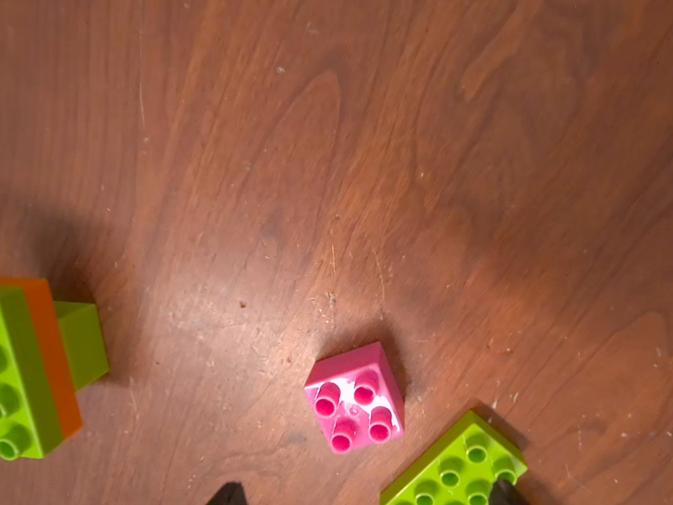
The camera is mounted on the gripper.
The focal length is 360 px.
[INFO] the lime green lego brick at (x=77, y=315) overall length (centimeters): 3
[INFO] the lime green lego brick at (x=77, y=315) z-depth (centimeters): 15
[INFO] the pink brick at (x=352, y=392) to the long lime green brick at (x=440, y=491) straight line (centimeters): 6
